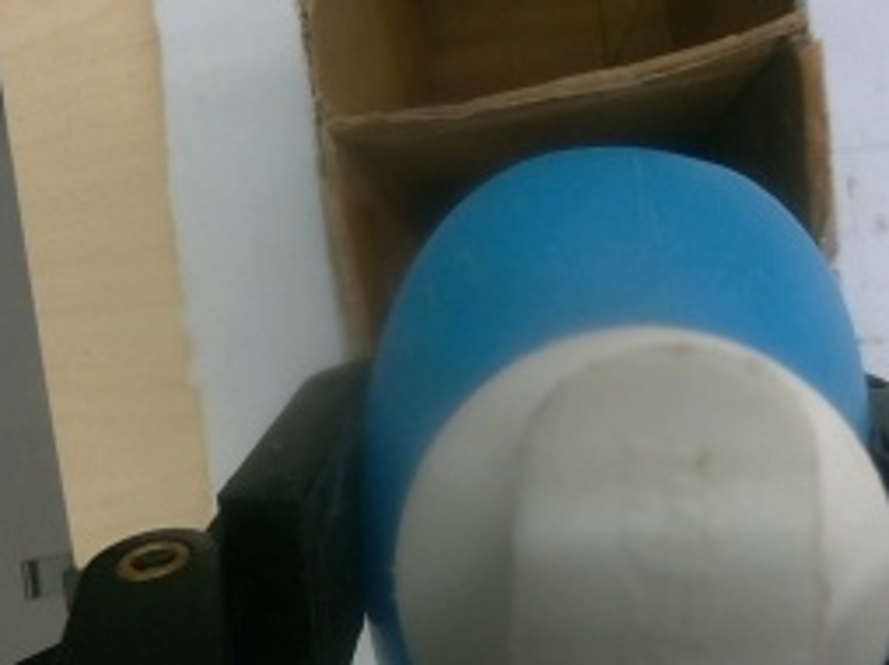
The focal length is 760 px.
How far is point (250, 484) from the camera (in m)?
0.074
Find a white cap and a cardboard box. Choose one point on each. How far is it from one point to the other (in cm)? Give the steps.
White cap: pixel (652, 565), depth ≈ 5.6 cm
Cardboard box: pixel (505, 50), depth ≈ 31.0 cm
Offset in the image plane ≈ 14.3 cm
Depth offset = 31.0 − 5.6 = 25.4 cm
Straight-line distance = √(offset in the image plane² + depth offset²) = √(14.3² + 25.4²) = 29.1 cm
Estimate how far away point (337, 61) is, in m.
0.169
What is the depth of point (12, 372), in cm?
105.7
